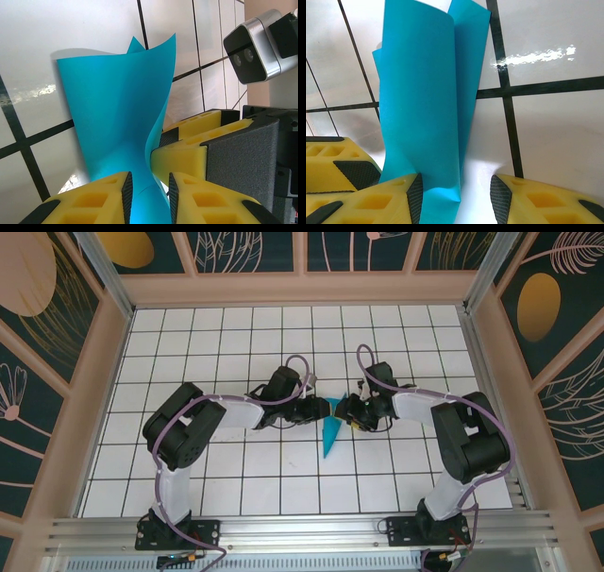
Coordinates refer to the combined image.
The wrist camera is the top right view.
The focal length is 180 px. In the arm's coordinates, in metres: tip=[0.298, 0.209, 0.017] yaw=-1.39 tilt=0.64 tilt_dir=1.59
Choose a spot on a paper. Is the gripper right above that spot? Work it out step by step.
Paper: at (422, 93)
Going straight down, the gripper lands at: (458, 182)
Error right in the image ≈ -0.004 m
Error up in the image ≈ 0.049 m
Image right, in the arm's axes = (cos(yaw), sin(yaw)) = (cos(-1.39), sin(-1.39)) = (0.180, -0.984)
Image up, in the arm's axes = (-sin(yaw), cos(yaw)) = (0.984, 0.180)
Move = error right * image right + error up * image up = -0.004 * (0.180, -0.984) + 0.049 * (0.984, 0.180) = (0.047, 0.013) m
New position = tip + move = (0.298, 0.209) + (0.047, 0.013) = (0.345, 0.222) m
Distance to move = sqrt(0.047^2 + 0.013^2) = 0.049 m
Lined up (within 0.02 m)? 0.049 >= 0.02, so no
